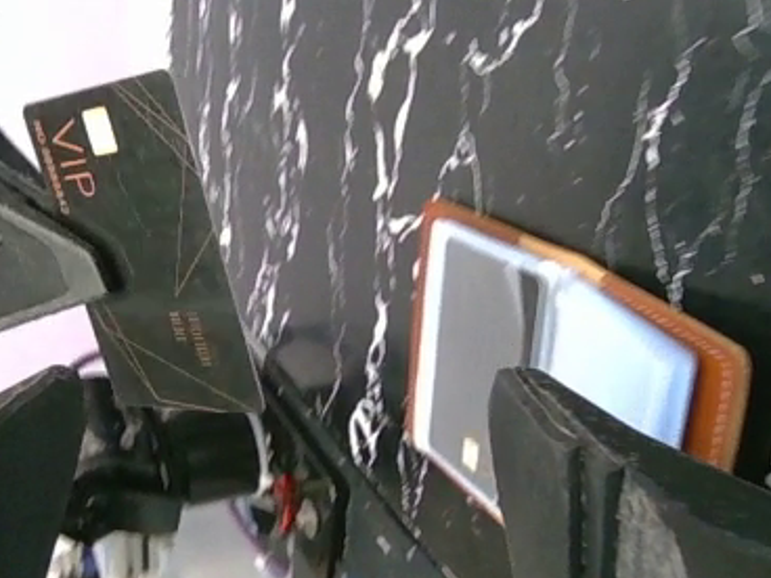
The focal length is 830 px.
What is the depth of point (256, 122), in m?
0.492
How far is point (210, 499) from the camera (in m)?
0.482
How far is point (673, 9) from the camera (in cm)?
21.0
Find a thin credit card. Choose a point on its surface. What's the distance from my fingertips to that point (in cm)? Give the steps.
Where the fingertips would meet: at (285, 379), depth ≈ 14.9 cm
Thin credit card: at (112, 143), depth ≈ 19.6 cm
Ahead = object depth - fingertip depth = 19.6 - 14.9 = 4.7 cm
Right of the fingertips ≈ -4.4 cm
Down from the fingertips ≈ -5.1 cm
Straight-line distance = √(ahead² + right² + down²) = √(4.7² + (-4.4)² + (-5.1)²) = 8.2 cm
